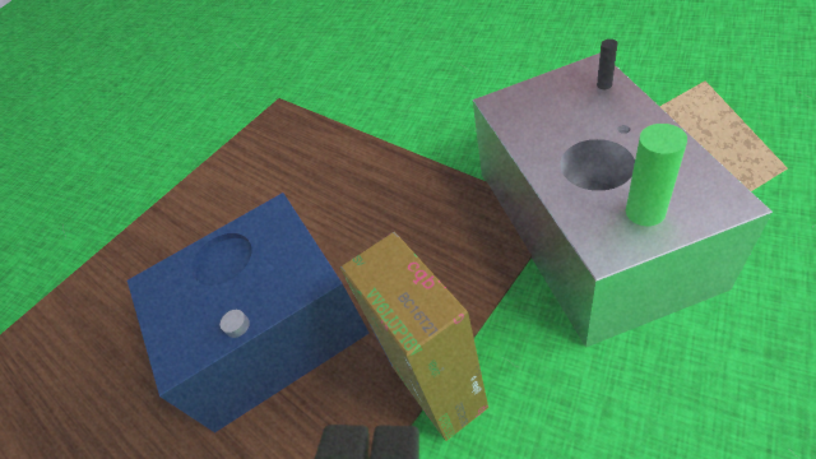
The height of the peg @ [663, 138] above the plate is 4.8 centimeters.
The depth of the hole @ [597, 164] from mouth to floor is 3.4 centimeters.
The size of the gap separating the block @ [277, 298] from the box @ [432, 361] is 2.8 centimeters.
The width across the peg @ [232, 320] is 1.3 centimeters.
